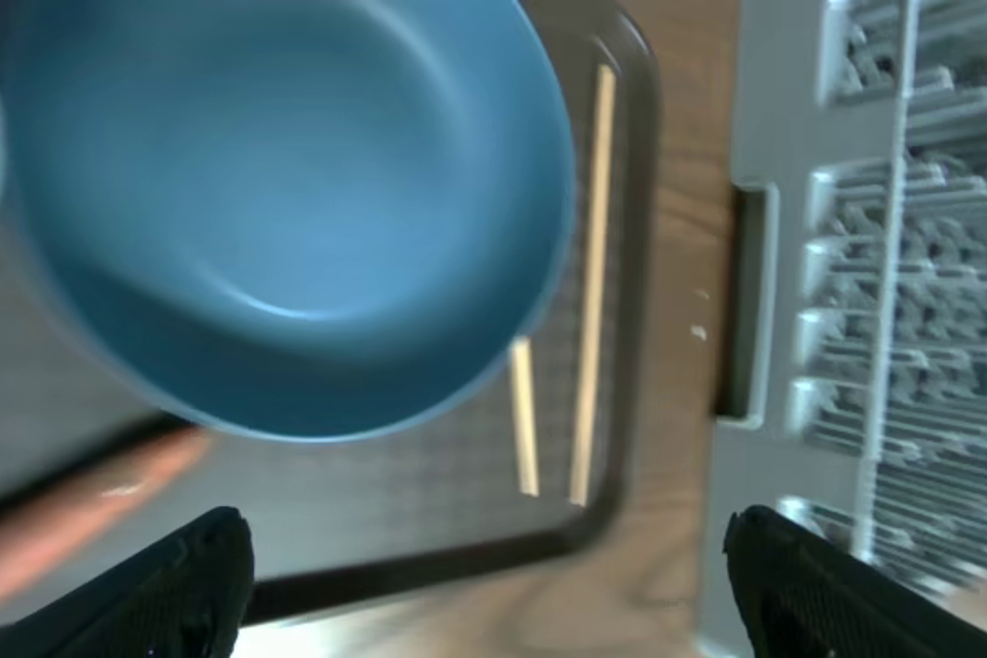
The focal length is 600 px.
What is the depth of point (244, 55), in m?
0.233
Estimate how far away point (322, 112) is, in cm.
25.1
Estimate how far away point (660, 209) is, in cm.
35.3
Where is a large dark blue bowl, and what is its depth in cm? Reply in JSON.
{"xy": [293, 172], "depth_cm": 24.7}
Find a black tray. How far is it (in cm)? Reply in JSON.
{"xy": [0, 392], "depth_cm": 20.6}
